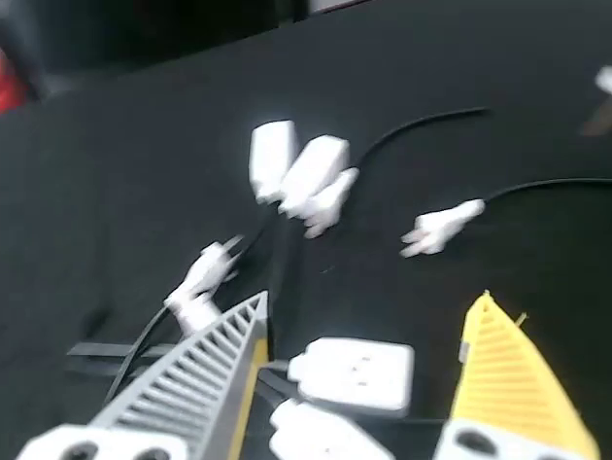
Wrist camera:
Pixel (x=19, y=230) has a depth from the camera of 313 mm.
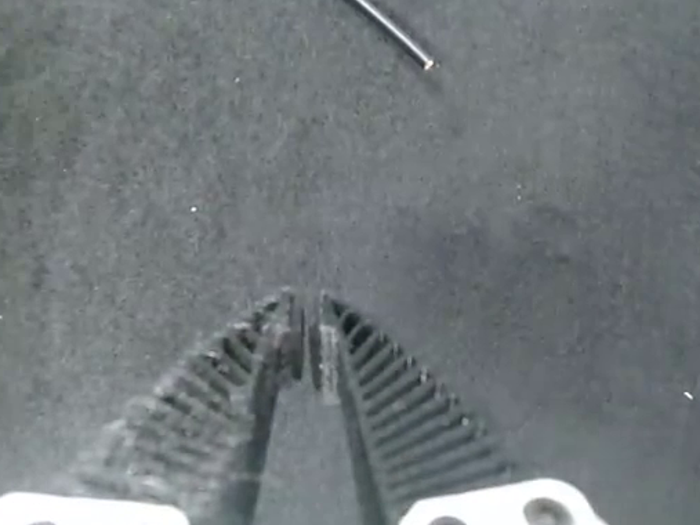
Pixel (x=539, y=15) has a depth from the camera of 182 mm.
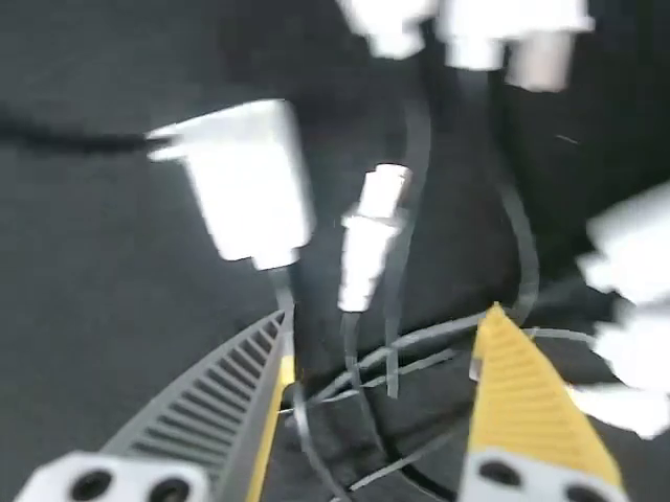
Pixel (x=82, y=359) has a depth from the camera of 205 mm.
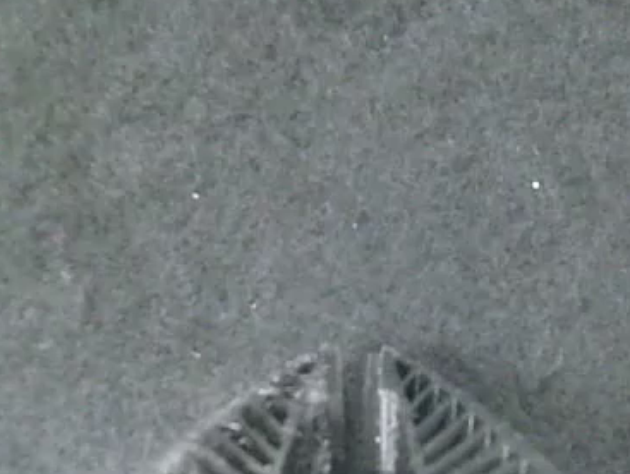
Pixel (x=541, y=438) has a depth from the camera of 134 mm.
